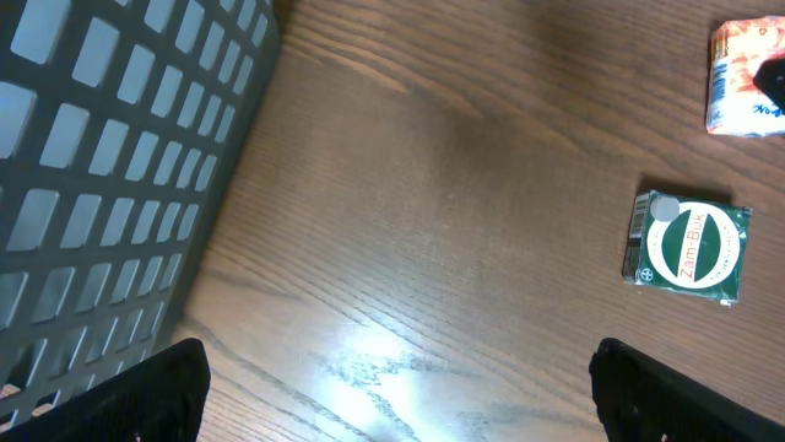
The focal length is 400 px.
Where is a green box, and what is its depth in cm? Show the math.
Pixel: (688, 231)
Opposite edges: (678, 291), (695, 199)
Size in the image = √((695 − 678)² + (291 − 199)²) = 94 px
Physical size ≈ 6.1 cm
Distance from the camera = focal length × physical size / size in the image = 400 × 6.1 / 94 = 26.0 cm
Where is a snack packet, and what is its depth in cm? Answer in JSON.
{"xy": [748, 41], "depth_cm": 25.4}
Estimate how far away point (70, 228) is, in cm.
17.2
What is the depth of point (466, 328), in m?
0.295
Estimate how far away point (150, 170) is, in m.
0.211
